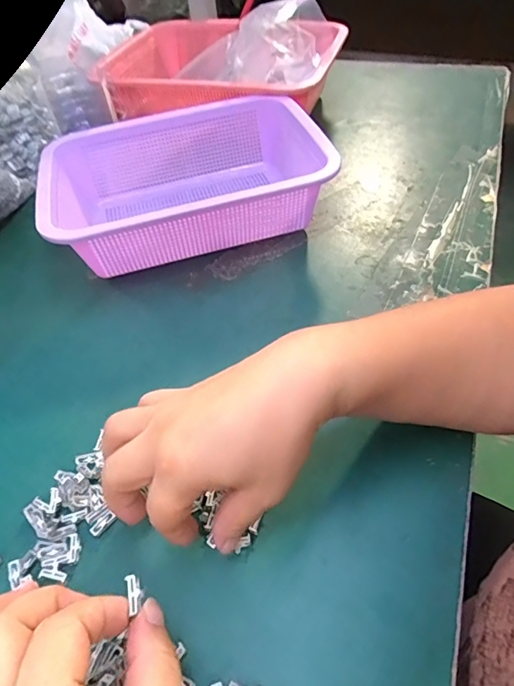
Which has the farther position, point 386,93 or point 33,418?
point 386,93

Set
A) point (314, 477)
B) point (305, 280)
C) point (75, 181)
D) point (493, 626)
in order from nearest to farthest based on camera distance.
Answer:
1. point (493, 626)
2. point (314, 477)
3. point (305, 280)
4. point (75, 181)

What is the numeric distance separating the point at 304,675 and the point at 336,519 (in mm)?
79

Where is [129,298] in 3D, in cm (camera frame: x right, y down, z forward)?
(-11.6, -4.1, 40.9)

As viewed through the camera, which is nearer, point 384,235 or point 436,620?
point 436,620

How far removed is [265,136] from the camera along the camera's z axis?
49.9cm

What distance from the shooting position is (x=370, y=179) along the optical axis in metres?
0.494

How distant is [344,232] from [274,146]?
0.135m

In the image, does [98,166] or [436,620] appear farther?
[98,166]

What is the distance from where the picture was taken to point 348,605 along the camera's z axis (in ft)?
0.782

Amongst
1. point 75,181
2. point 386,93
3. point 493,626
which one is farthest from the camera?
point 386,93

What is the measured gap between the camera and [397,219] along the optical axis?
1.464 ft

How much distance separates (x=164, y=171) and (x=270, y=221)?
16.7cm

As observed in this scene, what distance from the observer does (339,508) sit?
27.2cm

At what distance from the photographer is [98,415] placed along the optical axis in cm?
33.3

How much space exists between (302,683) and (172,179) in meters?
0.476

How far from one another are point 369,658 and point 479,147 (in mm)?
519

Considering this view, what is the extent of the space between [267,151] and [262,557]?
42.0cm

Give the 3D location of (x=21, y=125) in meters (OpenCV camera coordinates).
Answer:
(-0.273, -0.252, 0.520)

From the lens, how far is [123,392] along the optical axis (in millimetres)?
345

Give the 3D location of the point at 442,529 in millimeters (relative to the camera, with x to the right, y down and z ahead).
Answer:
(108, 108, 261)

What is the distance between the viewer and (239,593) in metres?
0.246

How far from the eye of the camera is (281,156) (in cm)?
48.6
